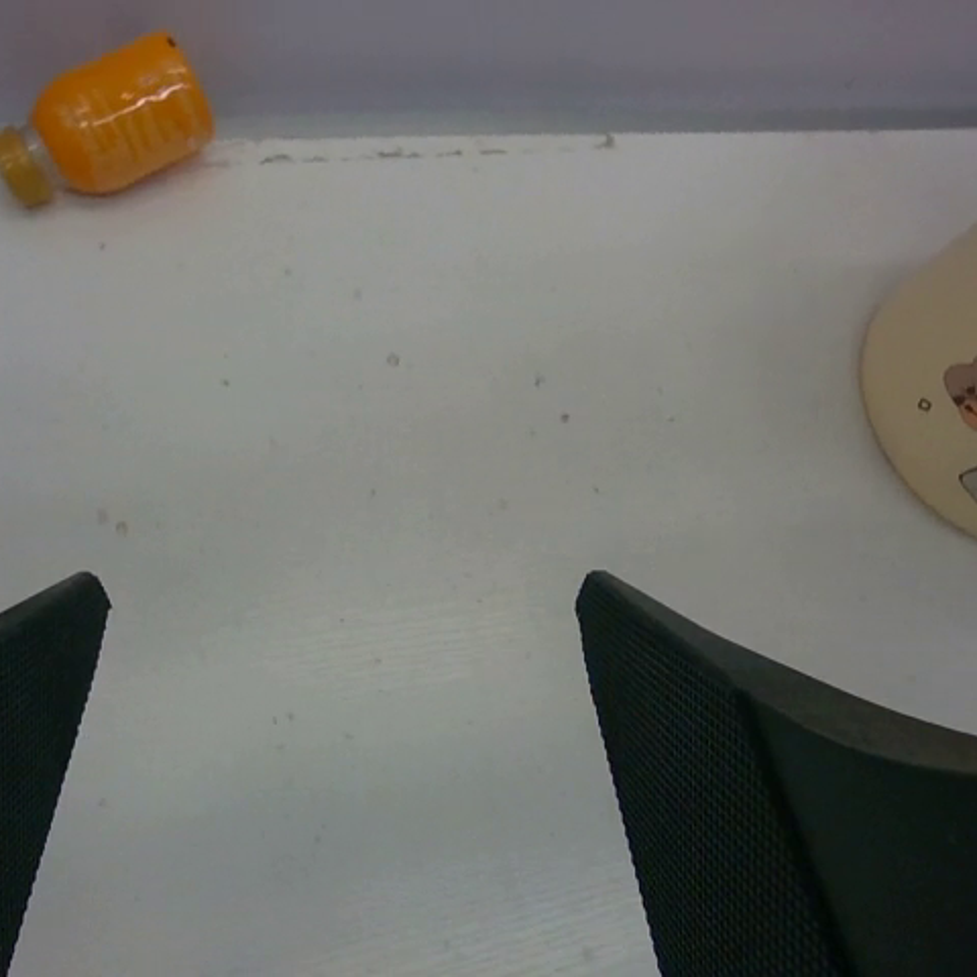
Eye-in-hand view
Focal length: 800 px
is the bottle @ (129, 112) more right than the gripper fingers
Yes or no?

no

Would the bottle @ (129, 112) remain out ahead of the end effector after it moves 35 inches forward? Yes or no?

no

